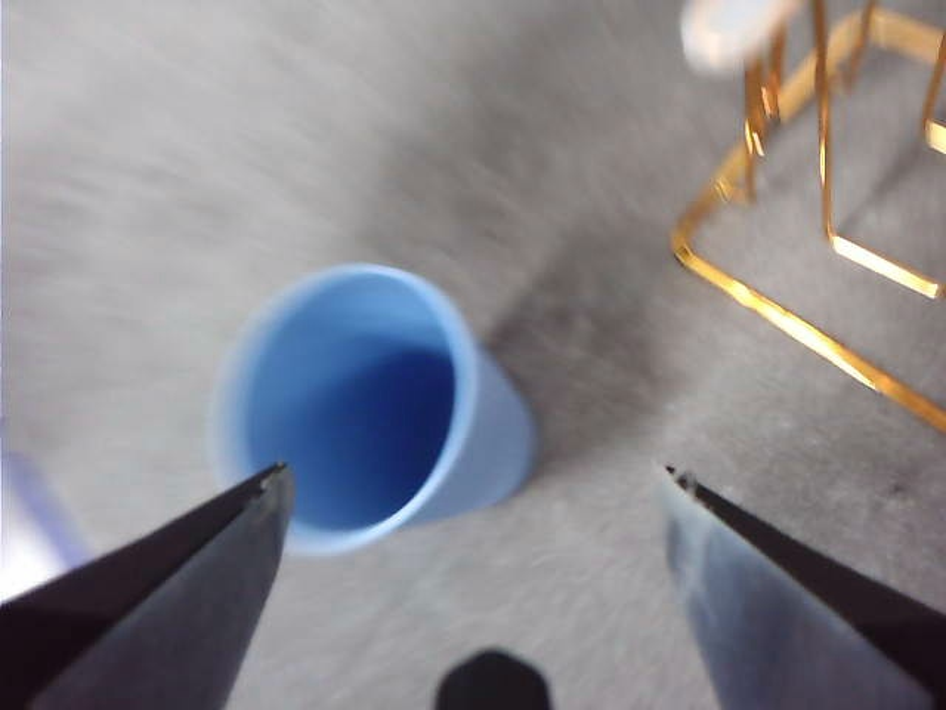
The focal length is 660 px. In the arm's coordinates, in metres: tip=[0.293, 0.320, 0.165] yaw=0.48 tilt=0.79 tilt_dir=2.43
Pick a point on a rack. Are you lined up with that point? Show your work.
Rack: pixel (798, 318)
Where the gripper would land if lowered vertically: (608, 539)
Error right in the picture ≈ 0.079 m
Error up in the picture ≈ 0.080 m
Picture right, in the arm's axes = (cos(yaw), sin(yaw)) = (cos(0.48), sin(0.48)) = (0.887, 0.462)
Picture up, in the arm's axes = (-sin(yaw), cos(yaw)) = (-0.462, 0.887)
Move = error right × picture right + error up × picture up = 0.079 × (0.887, 0.462) + 0.080 × (-0.462, 0.887) = (0.033, 0.107) m
New position = tip + move = (0.293, 0.320) + (0.033, 0.107) = (0.326, 0.427) m
Length of the move = √(0.033² + 0.107²) = 0.112 m
Lined up (within 0.02 m)? 0.112 ≥ 0.02, so no
